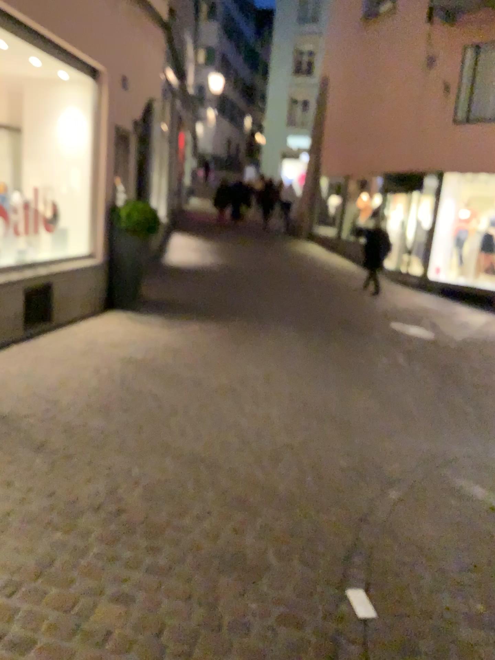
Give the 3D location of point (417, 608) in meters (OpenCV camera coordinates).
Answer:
(0.67, 1.12, 2.17)

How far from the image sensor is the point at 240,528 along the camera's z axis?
8.41ft

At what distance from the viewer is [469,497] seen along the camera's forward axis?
11.5 feet

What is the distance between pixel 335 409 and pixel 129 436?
211 cm

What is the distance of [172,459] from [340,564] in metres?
1.18

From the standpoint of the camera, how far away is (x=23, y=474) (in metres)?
2.69

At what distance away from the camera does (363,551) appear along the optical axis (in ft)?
8.43

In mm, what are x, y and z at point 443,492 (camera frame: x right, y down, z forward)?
(1253, 1080, 3525)

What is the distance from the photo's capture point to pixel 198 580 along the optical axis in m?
2.12

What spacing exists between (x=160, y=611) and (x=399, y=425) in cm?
342

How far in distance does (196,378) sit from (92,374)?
916mm

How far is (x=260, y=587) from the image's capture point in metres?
2.15

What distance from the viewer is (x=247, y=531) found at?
2553mm

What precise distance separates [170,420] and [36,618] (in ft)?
6.83

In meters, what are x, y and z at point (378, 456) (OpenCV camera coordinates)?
(0.96, 0.97, 4.02)

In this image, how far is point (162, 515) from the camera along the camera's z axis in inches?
100

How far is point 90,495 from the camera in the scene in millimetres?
2607
